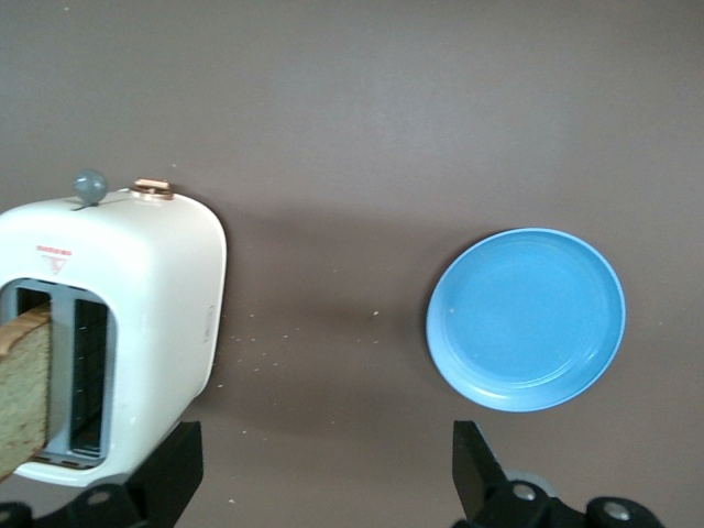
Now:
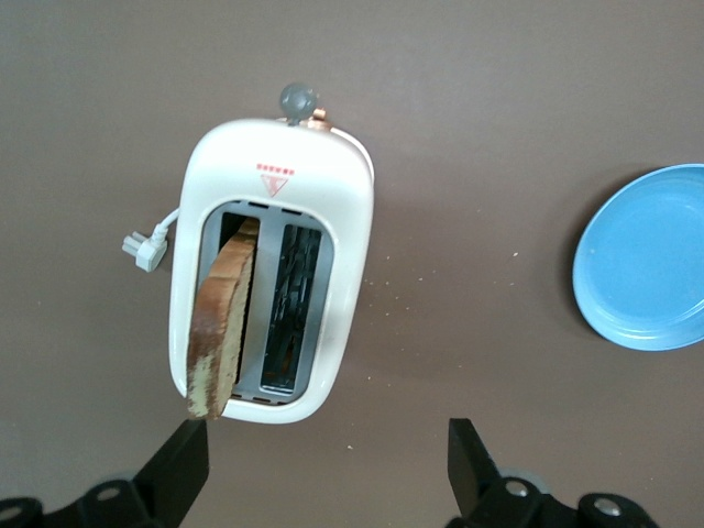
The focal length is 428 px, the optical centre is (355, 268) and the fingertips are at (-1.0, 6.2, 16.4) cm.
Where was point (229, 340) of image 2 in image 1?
[6, 409]
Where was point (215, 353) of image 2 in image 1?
out of view
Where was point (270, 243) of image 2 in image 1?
[62, 316]
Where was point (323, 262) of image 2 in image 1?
[112, 334]
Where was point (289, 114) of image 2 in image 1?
[81, 196]
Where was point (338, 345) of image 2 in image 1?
[134, 412]
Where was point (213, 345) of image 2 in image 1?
out of view
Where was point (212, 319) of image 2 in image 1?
out of view
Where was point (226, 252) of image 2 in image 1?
[8, 326]
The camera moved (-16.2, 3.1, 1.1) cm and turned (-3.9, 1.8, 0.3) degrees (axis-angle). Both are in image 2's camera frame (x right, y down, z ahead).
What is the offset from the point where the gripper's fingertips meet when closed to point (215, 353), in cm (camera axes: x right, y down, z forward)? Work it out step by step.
Same point in image 1: out of view, so can't triangulate
Depth by eye ≈ 23.5 cm
Right of the camera = (x − centre x) × depth ÷ focal length = (215 − 355) × 23.5 ÷ 428 = -7.7 cm
Down from the camera = (y − centre y) × depth ÷ focal length = (353 − 268) × 23.5 ÷ 428 = 4.7 cm
From the fingertips = (right, down, depth) − fingertips = (-7.7, 4.7, 23.5) − (-1.0, 6.2, 16.4) = (-6.7, -1.5, 7.1) cm
Between the fingers? no
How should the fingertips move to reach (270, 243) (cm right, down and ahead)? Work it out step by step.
Same point in image 1: (62, 316)
Lens distortion: small
Without the rotation = (62, 316) rotated by (3.9, -1.8, -0.3) degrees = (44, 289)
Disparity in x = 44 − 270 = -226 px
Pixels from centre = 44 − 355 = -311 px
Depth = (focal length × move right − pixels from centre × move ahead) ÷ disparity = (428 × (-16.2) − (-311) × 1.1) ÷ (-226) = (-6933.6 − (-342.1)) ÷ (-226) = -6591.5 ÷ (-226) = 29.2 cm
Right of the camera = (x − centre x) × depth ÷ focal length = (270 − 355) × 29.2 ÷ 428 = -5.8 cm
Down from the camera = (y − centre y) × depth ÷ focal length = (243 − 268) × 29.2 ÷ 428 = -1.7 cm
From the fingertips = (right, down, depth) − fingertips = (-5.8, -1.7, 29.2) − (-1.0, 6.2, 16.4) = (-4.8, -7.9, 12.8) cm
Between the fingers? no
